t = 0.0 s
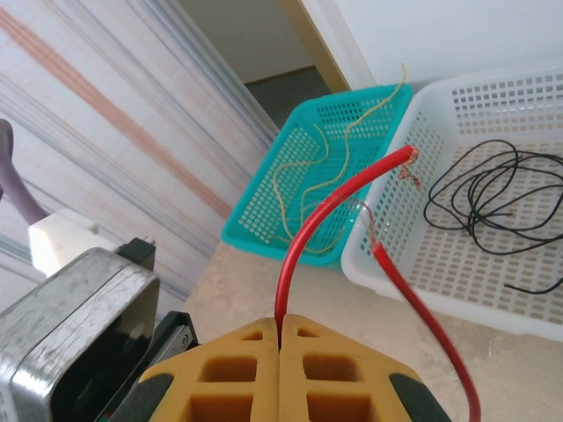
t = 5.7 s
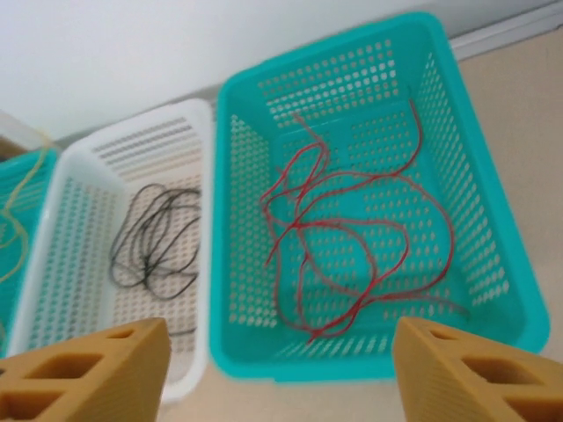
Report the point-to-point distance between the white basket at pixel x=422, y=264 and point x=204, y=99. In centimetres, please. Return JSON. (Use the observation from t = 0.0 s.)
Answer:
{"value_cm": 60.4}
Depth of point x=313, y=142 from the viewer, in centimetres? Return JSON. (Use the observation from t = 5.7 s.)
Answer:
{"value_cm": 47.8}
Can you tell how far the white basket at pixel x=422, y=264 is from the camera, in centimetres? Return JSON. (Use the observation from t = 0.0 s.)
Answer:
{"value_cm": 48.1}
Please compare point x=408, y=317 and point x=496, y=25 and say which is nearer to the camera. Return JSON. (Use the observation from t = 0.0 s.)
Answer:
{"value": "point x=408, y=317"}
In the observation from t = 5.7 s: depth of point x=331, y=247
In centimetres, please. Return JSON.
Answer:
{"value_cm": 41.1}
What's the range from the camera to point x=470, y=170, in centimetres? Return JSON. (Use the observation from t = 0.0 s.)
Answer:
{"value_cm": 51.6}
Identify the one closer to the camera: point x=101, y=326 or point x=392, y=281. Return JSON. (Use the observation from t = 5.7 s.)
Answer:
{"value": "point x=392, y=281"}
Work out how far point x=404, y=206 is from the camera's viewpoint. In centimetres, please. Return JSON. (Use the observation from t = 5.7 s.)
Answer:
{"value_cm": 39.6}
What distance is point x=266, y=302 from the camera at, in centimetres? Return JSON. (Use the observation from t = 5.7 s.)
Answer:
{"value_cm": 38.3}
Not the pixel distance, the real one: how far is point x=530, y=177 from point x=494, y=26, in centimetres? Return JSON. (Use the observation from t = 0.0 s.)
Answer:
{"value_cm": 25.1}
